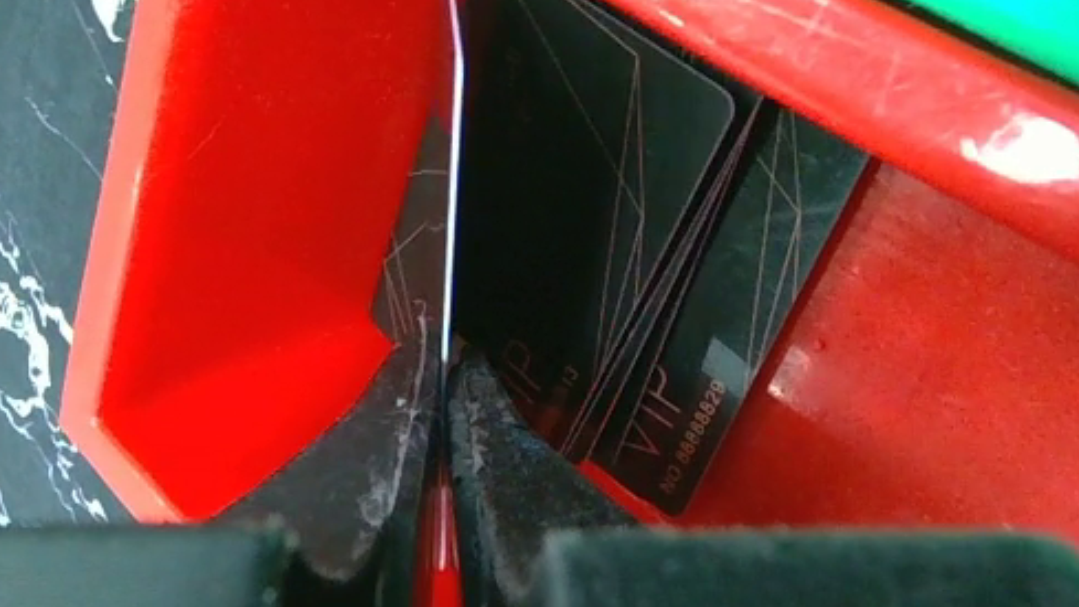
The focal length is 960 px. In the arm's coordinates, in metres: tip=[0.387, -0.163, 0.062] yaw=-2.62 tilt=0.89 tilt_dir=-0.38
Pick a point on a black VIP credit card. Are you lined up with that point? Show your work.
Black VIP credit card: pixel (795, 179)
Going straight down, the gripper lands at: (559, 313)
Gap right in the image ~ 0.040 m
Gap up in the image ~ 0.028 m
Image right, in the arm's axes = (cos(yaw), sin(yaw)) = (cos(-2.62), sin(-2.62)) = (-0.867, -0.498)
Image up, in the arm's axes = (-sin(yaw), cos(yaw)) = (0.498, -0.867)
Move = gap right * image right + gap up * image up = 0.040 * (-0.867, -0.498) + 0.028 * (0.498, -0.867) = (-0.021, -0.044) m
Goal = tip + move = (0.387, -0.163) + (-0.021, -0.044) = (0.366, -0.207) m
Length of the move = sqrt((-0.021)**2 + (-0.044)**2) = 0.049 m
Lined up (within 0.02 m)? 0.049 >= 0.02, so no
